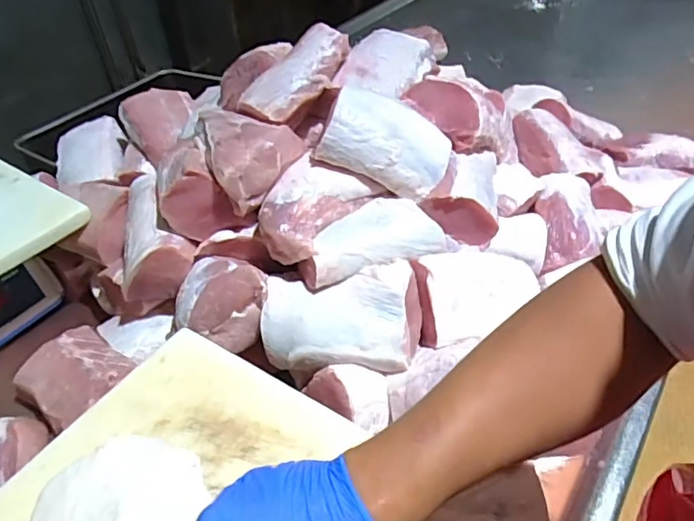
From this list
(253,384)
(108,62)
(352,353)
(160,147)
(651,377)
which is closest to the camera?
(651,377)

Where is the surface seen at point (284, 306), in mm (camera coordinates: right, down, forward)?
(-74, 55, 647)

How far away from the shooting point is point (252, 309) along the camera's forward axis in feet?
2.157

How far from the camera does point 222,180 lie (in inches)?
26.07

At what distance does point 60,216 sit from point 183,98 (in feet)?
1.110

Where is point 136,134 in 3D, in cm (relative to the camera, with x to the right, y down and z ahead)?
(-36.3, -21.8, 94.5)

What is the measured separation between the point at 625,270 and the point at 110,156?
0.916 metres

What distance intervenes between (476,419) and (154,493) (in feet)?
0.749

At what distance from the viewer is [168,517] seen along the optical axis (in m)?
0.373

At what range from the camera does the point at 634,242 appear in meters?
0.329

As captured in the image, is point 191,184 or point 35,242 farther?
point 35,242

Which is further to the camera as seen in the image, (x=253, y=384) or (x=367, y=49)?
(x=367, y=49)

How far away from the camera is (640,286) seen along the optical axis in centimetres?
31.1

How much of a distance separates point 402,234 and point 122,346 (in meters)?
0.401

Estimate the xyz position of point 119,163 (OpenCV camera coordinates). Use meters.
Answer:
(-0.407, -0.173, 0.979)

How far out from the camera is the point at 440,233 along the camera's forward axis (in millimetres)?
687

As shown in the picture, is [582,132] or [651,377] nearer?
[651,377]

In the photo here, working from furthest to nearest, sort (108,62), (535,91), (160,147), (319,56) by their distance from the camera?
(108,62)
(535,91)
(160,147)
(319,56)

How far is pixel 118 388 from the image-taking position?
0.534 m

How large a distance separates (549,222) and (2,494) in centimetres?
71.1

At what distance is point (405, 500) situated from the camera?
298 millimetres

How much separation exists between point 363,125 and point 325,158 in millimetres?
61

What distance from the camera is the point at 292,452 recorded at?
462 millimetres
